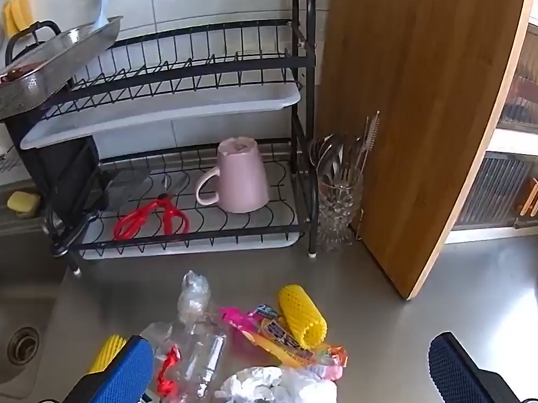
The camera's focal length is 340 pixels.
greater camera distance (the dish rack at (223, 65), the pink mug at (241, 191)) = the pink mug
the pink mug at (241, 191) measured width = 0.097 m
